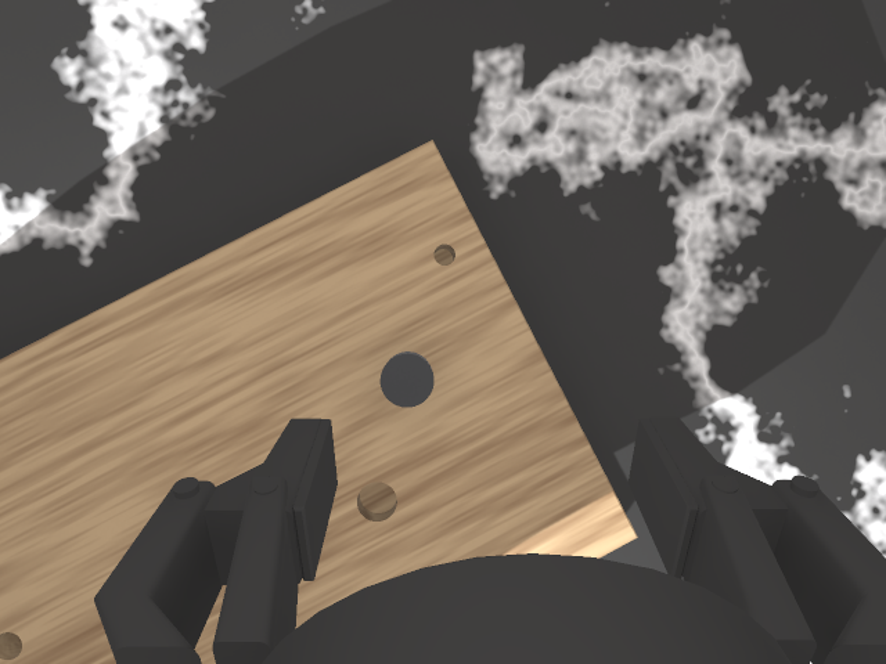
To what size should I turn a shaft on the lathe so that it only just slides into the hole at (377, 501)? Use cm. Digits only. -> 1.2
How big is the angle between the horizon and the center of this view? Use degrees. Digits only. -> 87
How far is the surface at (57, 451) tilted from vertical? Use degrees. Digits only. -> 90
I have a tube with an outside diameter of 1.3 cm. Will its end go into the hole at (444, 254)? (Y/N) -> N
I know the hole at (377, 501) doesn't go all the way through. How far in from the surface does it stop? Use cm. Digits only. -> 0.8
